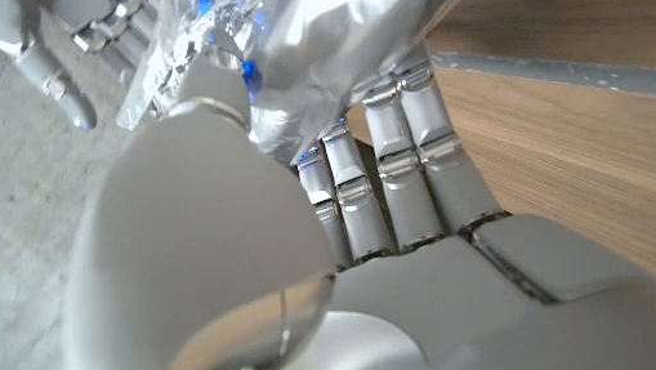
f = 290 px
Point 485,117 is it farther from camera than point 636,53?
yes
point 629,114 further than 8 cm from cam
yes
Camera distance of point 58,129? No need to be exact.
64 cm
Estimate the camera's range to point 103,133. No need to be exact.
69 cm
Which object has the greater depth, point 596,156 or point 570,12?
point 596,156
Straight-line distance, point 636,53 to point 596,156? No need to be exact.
10 cm
